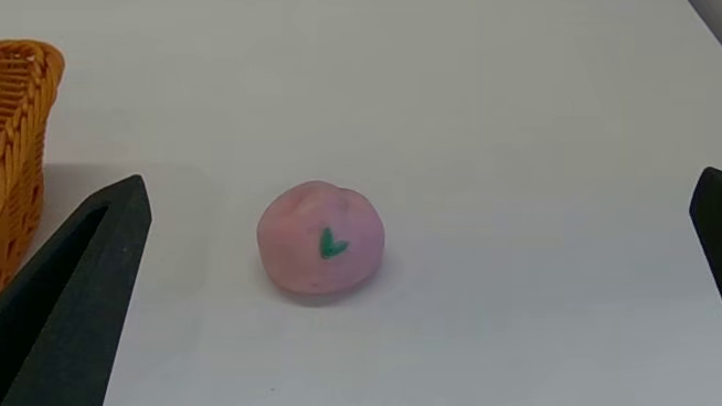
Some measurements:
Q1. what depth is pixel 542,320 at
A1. Pixel 542,320 sits about 334 mm away.

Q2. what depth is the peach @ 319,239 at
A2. The peach @ 319,239 sits about 325 mm away.

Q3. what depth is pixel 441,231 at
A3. Pixel 441,231 sits about 386 mm away.

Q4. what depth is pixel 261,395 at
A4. Pixel 261,395 sits about 304 mm away.

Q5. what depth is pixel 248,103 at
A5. Pixel 248,103 sits about 498 mm away.

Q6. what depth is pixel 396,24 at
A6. Pixel 396,24 sits about 591 mm away.

